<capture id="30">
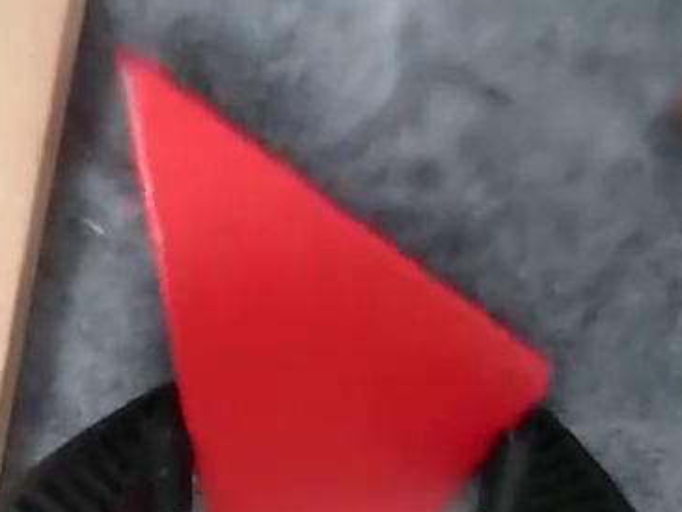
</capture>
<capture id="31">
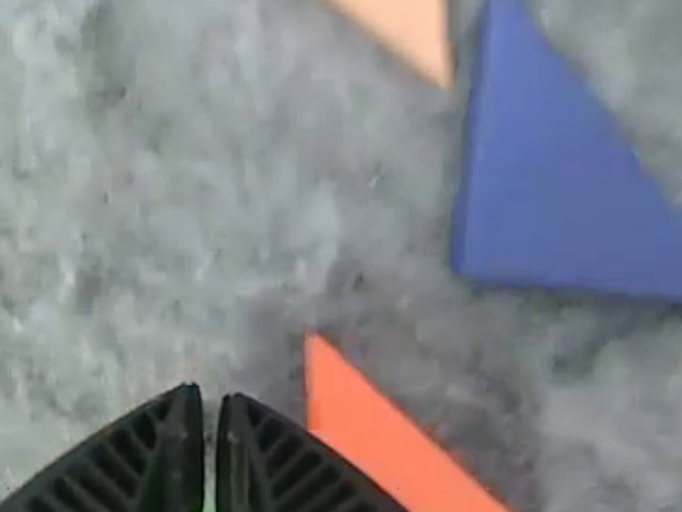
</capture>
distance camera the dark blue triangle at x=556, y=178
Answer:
Roughly 0.139 metres from the viewpoint.
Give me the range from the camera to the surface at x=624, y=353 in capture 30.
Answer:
Depth: 0.118 metres.
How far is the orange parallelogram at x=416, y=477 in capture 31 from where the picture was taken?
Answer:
About 0.138 metres from the camera.
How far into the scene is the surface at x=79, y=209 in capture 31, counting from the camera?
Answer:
It's about 0.139 metres away.
